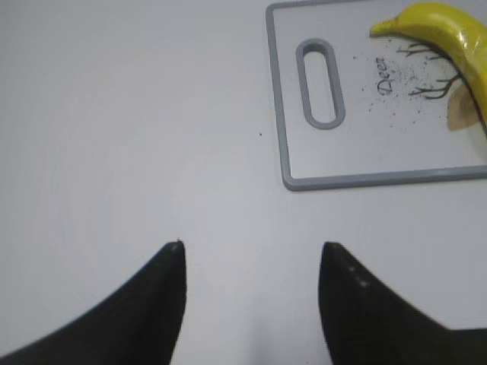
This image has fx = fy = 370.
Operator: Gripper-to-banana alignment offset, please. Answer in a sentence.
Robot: Lining up the fingers on the banana means moving them 186 millimeters to the right and 78 millimeters up.
